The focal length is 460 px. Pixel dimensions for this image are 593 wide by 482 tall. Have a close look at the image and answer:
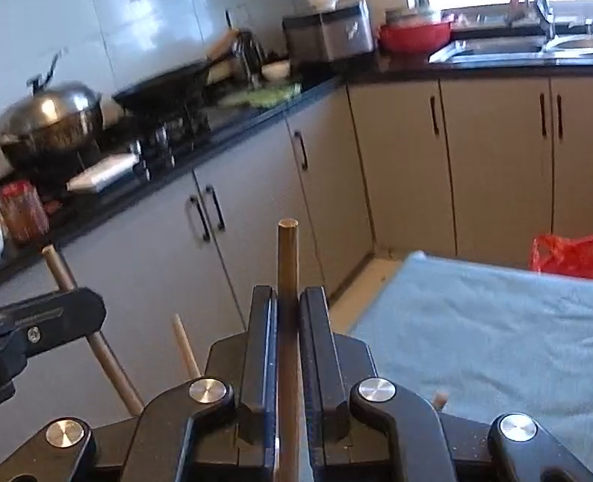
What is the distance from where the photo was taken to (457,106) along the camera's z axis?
1382mm

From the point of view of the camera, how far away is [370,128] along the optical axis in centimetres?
162.3

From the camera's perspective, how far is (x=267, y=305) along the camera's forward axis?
112mm

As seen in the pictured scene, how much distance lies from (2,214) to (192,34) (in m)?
1.194

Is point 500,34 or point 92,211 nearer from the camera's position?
point 92,211

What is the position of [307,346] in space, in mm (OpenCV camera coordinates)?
(2, 24, 101)

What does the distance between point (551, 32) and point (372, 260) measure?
1.175 m

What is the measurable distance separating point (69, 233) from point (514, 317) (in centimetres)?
80.2

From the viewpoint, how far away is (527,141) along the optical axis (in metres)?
1.301

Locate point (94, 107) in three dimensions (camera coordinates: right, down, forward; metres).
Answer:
(-0.510, -0.326, 1.041)

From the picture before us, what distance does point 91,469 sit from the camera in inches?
2.73

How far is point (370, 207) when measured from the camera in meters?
1.830

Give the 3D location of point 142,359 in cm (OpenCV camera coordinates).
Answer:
(-37.1, 29.8, 105.3)

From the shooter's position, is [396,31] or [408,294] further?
[396,31]

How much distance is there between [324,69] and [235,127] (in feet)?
1.794

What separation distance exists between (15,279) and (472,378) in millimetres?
790

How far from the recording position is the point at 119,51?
1414 mm

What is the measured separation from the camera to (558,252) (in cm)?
84.8

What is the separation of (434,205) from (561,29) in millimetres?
867

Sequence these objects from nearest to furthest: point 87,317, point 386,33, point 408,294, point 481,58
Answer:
point 87,317 < point 408,294 < point 481,58 < point 386,33

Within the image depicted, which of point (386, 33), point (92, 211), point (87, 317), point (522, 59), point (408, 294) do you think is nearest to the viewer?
point (87, 317)

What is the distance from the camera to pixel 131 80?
4.861ft

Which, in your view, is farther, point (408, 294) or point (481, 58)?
point (481, 58)
